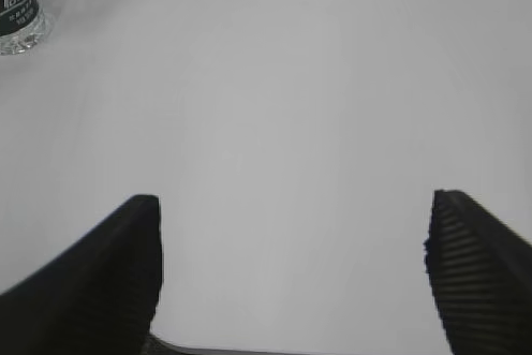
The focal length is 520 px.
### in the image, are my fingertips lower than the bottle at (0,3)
Yes.

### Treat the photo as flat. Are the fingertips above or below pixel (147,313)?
Above.

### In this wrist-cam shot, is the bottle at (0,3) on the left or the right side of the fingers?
Left.

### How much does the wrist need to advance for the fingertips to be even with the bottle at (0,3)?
Around 30.6 cm.

